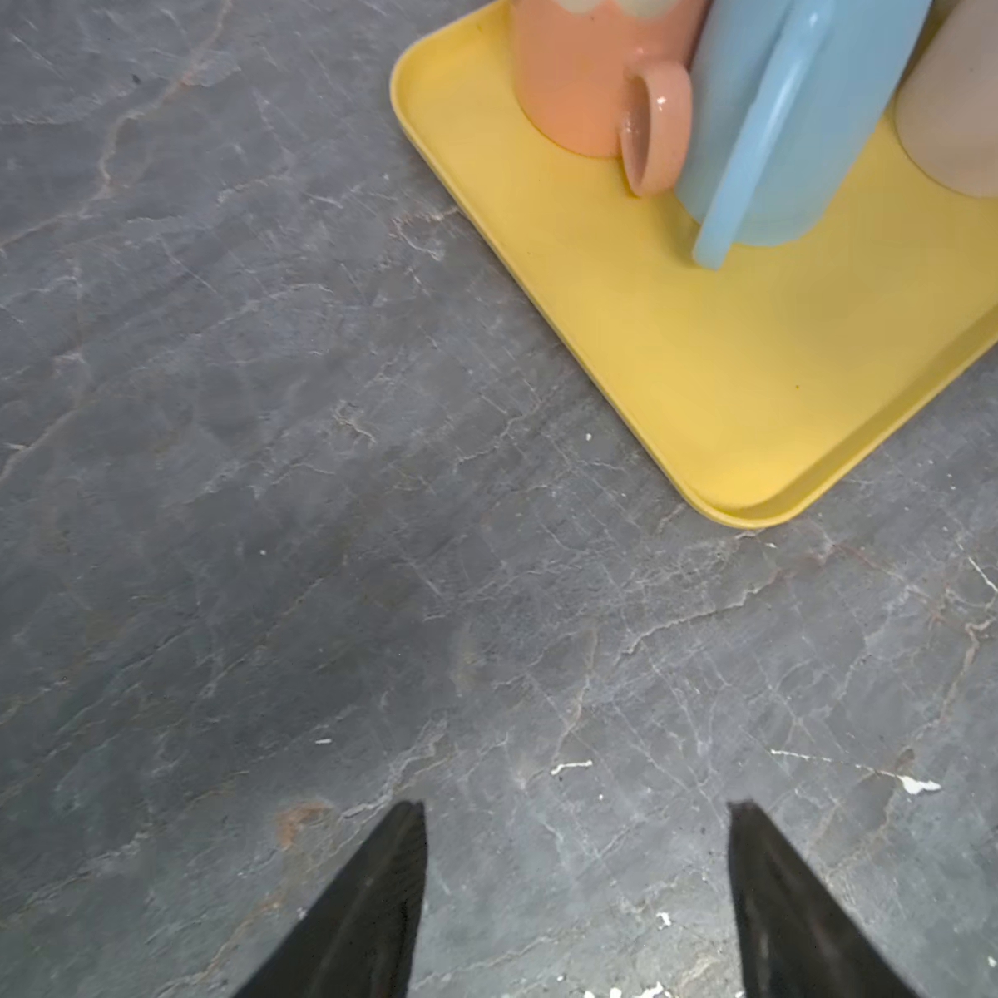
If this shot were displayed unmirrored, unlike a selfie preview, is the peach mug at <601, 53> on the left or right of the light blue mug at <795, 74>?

left

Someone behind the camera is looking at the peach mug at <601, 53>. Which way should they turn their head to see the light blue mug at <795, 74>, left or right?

right

